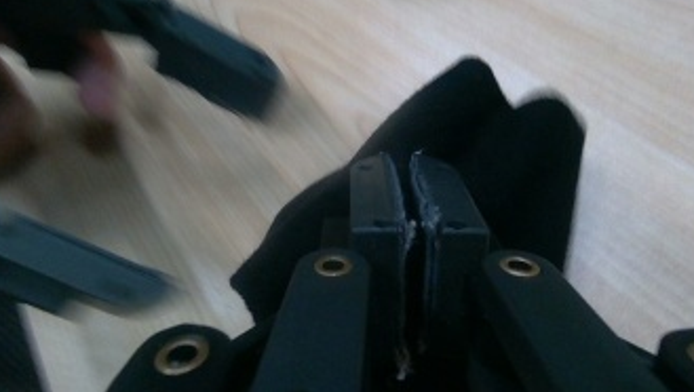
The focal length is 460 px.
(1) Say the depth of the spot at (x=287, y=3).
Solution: about 201 millimeters
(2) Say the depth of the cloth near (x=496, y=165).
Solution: about 110 millimeters
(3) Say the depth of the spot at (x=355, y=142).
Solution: about 157 millimeters
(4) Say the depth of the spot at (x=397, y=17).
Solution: about 183 millimeters
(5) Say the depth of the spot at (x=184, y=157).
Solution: about 169 millimeters
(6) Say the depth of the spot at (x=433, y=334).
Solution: about 83 millimeters
